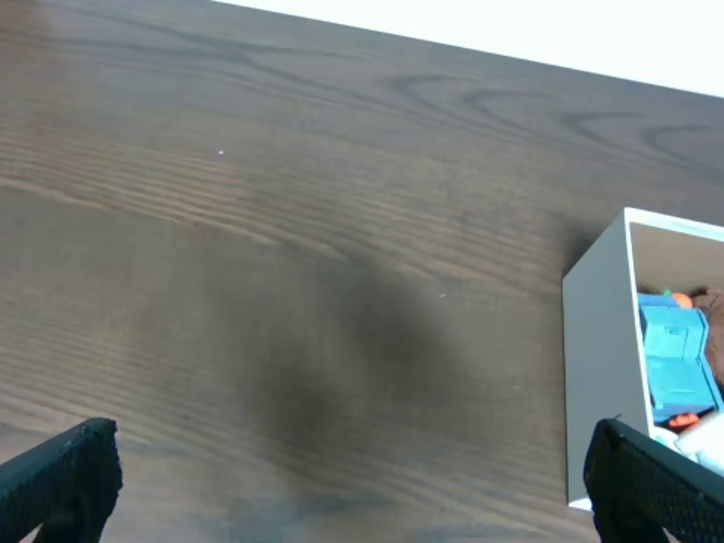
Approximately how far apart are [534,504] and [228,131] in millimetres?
423

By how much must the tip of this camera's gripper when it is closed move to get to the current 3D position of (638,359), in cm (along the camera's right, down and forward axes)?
(16.5, 1.7, 19.3)

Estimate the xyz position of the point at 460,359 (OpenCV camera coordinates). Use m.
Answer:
(0.077, 0.069, 0.386)

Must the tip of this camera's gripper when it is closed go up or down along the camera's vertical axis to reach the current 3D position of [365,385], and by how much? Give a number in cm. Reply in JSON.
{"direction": "down", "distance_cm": 5.1}

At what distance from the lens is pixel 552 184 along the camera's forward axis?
0.50m

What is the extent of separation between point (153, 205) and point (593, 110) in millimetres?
488

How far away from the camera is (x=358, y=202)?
45.9 centimetres

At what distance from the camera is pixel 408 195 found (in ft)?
1.54

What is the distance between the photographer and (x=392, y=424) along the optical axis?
0.35 m

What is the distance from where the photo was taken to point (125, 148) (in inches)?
18.38

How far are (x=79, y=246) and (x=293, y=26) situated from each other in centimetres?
37.6

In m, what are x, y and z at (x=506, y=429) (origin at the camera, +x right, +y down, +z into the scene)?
(0.105, 0.115, 0.360)

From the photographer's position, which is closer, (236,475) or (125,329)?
(236,475)

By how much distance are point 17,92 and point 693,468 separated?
623mm

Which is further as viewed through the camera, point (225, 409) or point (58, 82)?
point (58, 82)

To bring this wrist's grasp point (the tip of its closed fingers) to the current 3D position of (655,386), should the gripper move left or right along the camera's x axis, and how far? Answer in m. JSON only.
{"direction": "right", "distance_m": 0.192}

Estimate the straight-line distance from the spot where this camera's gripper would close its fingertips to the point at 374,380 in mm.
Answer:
279

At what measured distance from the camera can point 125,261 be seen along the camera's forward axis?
1.314 feet

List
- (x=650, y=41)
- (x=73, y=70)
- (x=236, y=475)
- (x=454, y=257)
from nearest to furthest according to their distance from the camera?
(x=236, y=475) → (x=454, y=257) → (x=73, y=70) → (x=650, y=41)

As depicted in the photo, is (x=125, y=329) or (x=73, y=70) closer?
(x=125, y=329)

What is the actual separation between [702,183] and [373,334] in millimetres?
398

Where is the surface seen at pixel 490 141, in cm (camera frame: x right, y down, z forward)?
(13.6, -13.8, 52.3)

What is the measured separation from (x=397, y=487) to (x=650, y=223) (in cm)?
25.6

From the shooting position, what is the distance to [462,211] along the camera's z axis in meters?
0.47

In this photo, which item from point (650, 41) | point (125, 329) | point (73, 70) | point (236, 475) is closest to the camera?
point (236, 475)

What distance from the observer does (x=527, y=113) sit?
0.55 meters

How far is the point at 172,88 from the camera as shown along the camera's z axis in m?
0.52
